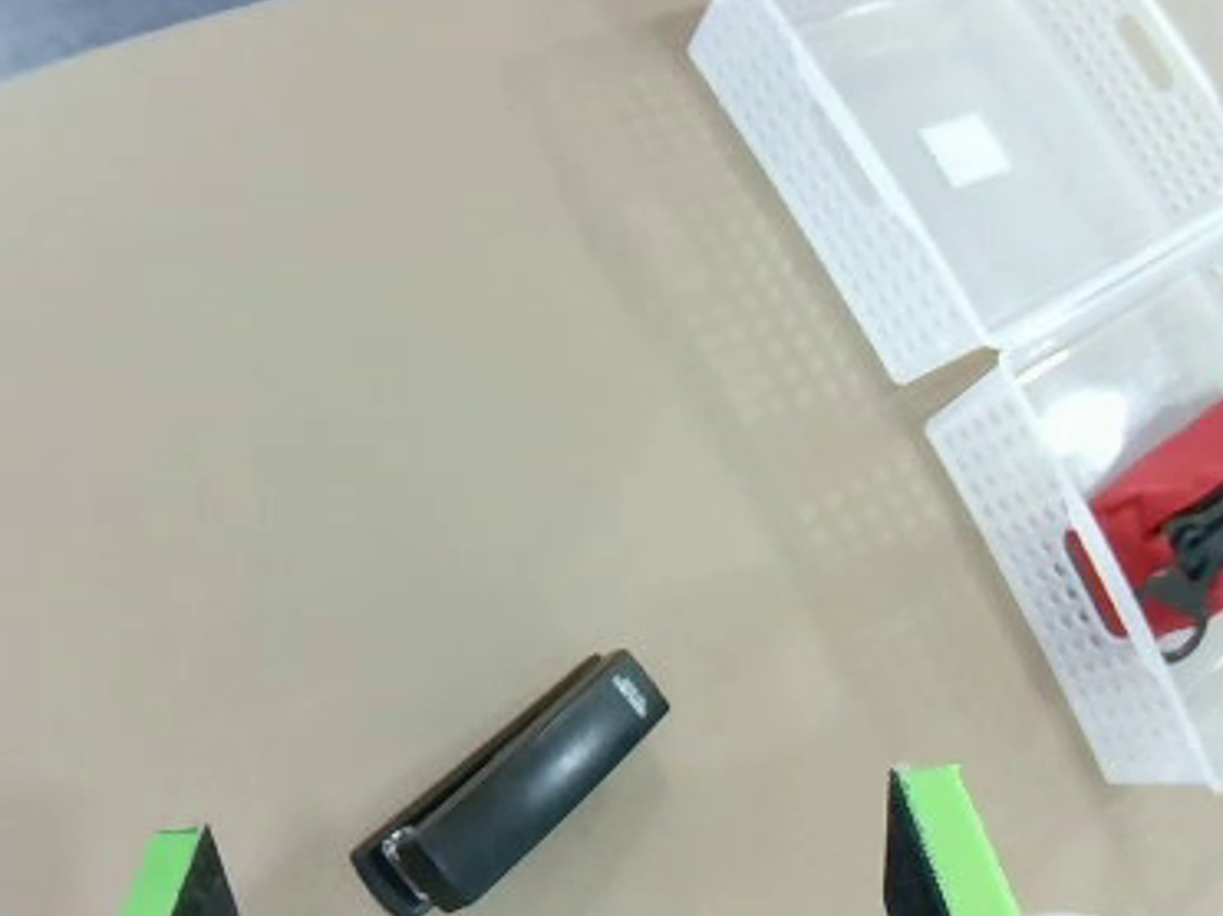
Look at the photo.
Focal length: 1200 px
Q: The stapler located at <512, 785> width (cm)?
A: 3.6 cm
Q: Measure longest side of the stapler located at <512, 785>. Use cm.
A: 12.2 cm
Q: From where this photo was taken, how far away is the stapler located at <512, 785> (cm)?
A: 37.8 cm
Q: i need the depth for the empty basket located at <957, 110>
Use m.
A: 0.595 m
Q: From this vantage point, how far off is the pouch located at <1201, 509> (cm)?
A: 45.0 cm
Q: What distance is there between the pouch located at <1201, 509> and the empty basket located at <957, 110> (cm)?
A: 26.5 cm
